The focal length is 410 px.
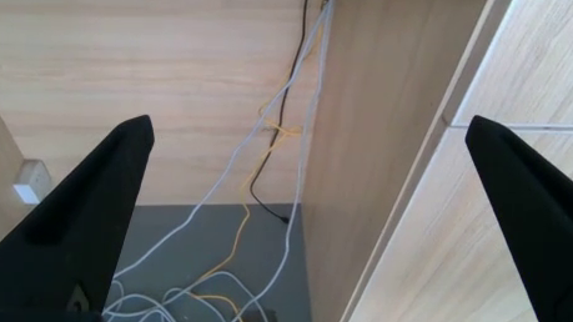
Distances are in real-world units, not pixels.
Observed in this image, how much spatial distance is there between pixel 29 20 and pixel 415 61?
29.77 inches

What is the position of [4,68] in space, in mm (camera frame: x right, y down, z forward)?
(-608, -200, 865)

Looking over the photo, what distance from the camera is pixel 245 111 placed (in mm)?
996

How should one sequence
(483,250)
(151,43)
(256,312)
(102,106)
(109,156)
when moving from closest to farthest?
(109,156) → (483,250) → (151,43) → (102,106) → (256,312)

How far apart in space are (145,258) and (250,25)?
0.707 m

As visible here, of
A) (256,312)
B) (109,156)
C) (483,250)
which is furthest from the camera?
(256,312)

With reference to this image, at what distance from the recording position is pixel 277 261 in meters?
1.155

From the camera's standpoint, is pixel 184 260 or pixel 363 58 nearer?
pixel 363 58

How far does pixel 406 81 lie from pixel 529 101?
0.131m

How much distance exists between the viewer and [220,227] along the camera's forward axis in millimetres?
1202

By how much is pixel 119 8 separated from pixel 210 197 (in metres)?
0.613

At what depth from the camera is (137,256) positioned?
1144mm

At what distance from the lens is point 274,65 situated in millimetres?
896

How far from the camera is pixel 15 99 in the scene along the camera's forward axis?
928 millimetres

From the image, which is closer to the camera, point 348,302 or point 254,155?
point 348,302

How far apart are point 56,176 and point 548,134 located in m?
1.169

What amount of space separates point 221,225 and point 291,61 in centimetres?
55.0

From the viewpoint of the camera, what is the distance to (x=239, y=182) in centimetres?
119.7

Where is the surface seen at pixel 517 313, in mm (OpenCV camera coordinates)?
(404, 268, 732)

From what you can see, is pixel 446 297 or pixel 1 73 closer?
pixel 446 297

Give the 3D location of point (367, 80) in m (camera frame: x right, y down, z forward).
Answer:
(0.116, -0.116, 0.592)

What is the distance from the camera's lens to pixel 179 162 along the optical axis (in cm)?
112.8

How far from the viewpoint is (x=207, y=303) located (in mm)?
1085
